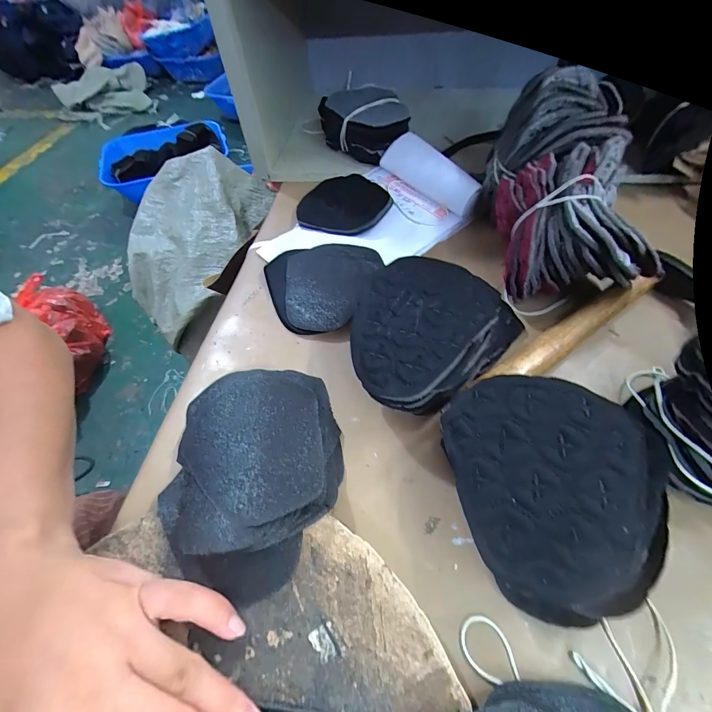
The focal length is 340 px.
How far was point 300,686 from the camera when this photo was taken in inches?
6.50

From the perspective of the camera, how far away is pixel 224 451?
0.220 meters

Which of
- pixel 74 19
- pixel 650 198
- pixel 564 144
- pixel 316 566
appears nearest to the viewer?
pixel 316 566

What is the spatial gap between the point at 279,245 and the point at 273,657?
0.350 metres

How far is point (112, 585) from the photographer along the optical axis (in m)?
0.167

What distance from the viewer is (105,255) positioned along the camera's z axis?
1.338m

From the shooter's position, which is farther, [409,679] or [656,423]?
[656,423]

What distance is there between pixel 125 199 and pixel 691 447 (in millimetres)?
1839

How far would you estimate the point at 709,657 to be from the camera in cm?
16.8

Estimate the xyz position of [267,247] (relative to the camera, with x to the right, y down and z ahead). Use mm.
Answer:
(-100, -123, 382)

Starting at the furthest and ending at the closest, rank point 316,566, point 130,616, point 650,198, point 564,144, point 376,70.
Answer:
point 376,70 → point 650,198 → point 564,144 → point 316,566 → point 130,616

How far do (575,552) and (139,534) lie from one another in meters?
0.240

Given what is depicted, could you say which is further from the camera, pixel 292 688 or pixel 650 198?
pixel 650 198

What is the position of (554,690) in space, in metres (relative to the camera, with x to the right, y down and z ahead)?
(0.097, 0.164, 0.164)

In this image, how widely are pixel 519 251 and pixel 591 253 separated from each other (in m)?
0.047

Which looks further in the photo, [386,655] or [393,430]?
[393,430]

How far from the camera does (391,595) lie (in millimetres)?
183

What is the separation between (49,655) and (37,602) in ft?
0.078

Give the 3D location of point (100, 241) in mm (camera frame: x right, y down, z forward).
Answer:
(-1040, -468, 1367)

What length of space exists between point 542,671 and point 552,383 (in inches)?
5.83

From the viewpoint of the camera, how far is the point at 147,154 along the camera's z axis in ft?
4.560

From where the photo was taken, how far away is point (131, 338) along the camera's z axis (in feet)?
3.846

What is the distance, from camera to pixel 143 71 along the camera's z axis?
1.629m
